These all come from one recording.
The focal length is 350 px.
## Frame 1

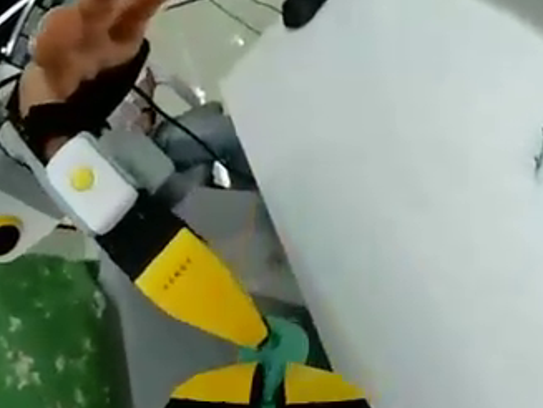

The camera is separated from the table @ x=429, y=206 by 11 inches.
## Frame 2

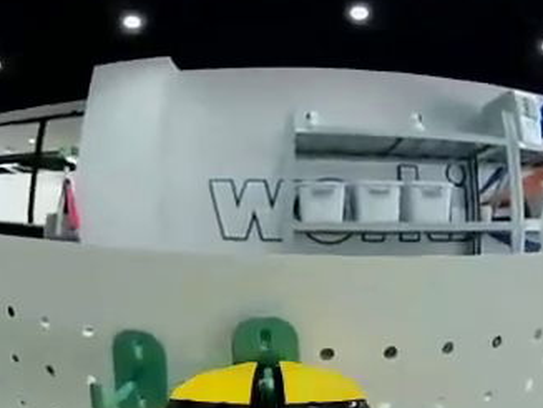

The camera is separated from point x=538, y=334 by 5 inches.
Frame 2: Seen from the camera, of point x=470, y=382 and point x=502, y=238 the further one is point x=502, y=238.
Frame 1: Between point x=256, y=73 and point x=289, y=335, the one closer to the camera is point x=289, y=335.
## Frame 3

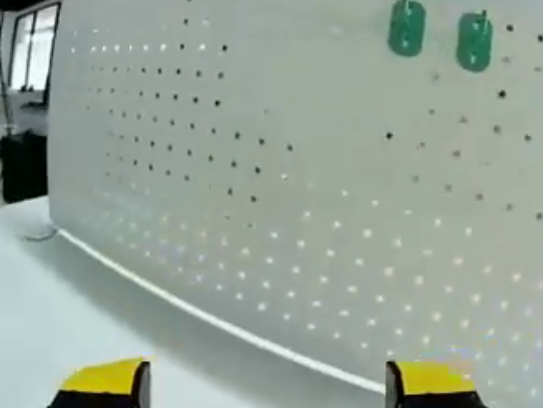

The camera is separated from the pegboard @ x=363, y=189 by 10 inches.
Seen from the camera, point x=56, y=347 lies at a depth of 11 inches.
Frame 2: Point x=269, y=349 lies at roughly 5 inches from the camera.
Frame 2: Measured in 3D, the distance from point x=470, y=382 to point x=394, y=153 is 98 inches.
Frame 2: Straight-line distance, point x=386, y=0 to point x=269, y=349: 109 inches.
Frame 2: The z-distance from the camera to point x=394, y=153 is 95 inches.
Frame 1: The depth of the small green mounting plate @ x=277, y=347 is 5 inches.
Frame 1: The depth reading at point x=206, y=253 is 4 inches.
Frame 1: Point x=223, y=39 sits 96 inches from the camera.
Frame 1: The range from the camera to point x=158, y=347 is 11 inches.
